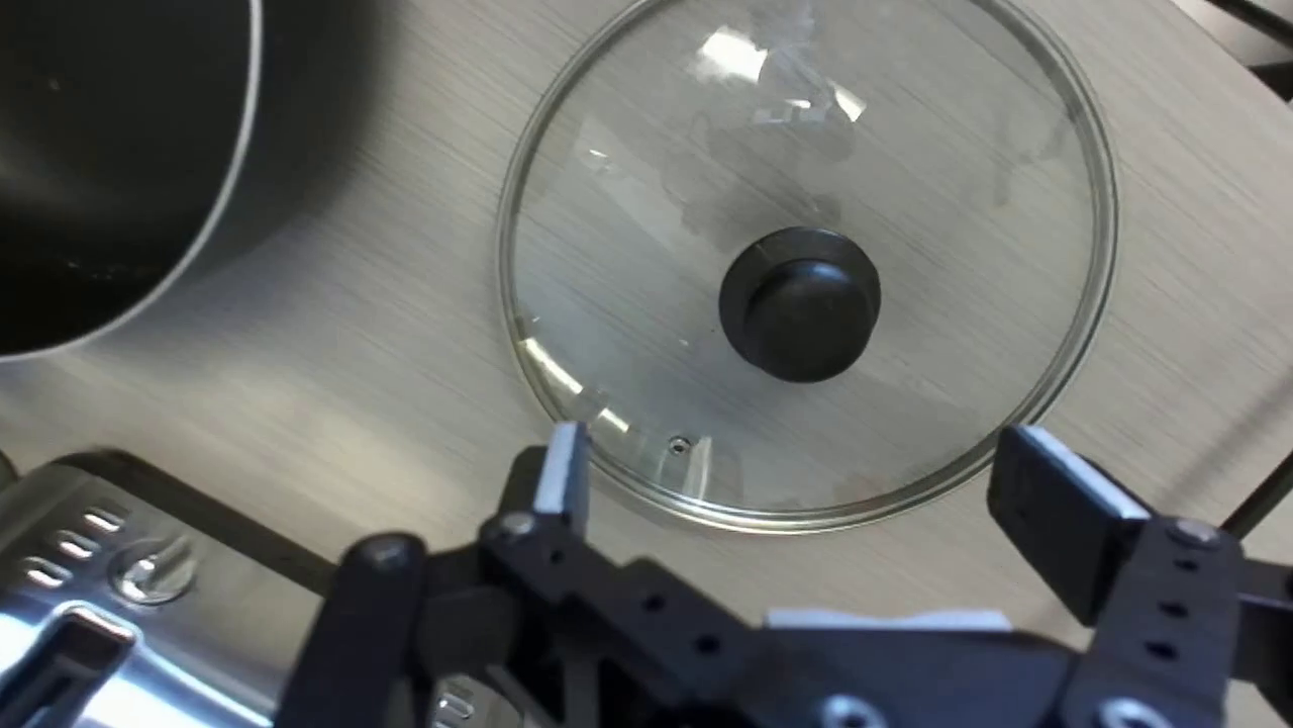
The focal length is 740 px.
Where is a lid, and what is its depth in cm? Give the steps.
Pixel: (648, 292)
Edges: (497, 267), (1113, 267)
Span in pixels = 1113 − 497 = 616 px
Real span ≈ 25.2 cm
Distance from the camera = focal length × real span / span in pixels = 740 × 25.2 / 616 = 30.3 cm
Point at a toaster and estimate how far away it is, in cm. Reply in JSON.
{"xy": [201, 606], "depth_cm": 31.8}
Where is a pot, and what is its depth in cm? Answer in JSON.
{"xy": [100, 172], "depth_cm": 30.9}
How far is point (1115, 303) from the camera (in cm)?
30.5
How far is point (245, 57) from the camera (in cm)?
28.8
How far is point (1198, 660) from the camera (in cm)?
8.3
